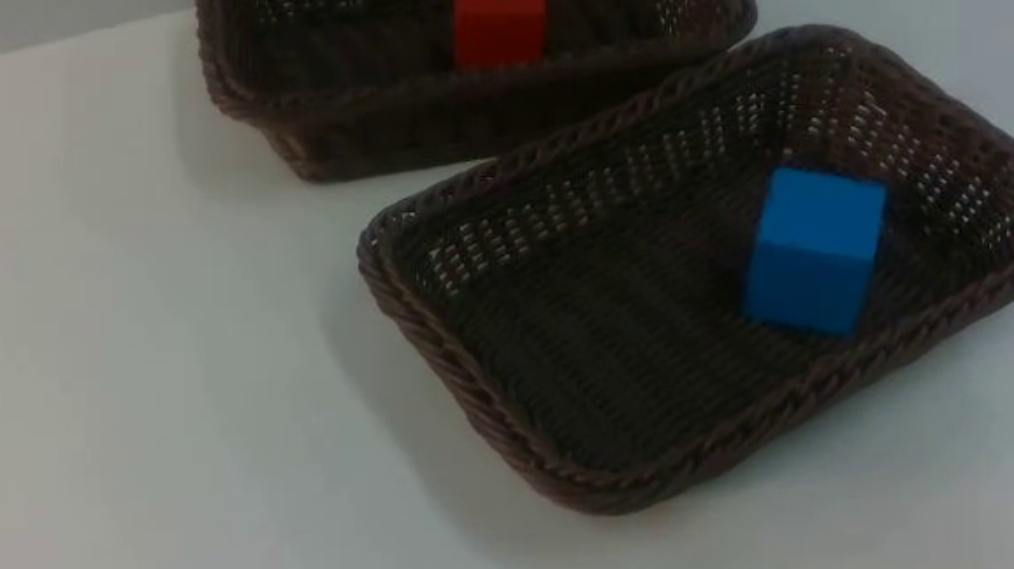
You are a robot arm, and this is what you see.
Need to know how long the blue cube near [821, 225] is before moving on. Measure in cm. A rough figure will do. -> 7
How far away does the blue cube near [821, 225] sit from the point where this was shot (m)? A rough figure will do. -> 0.47
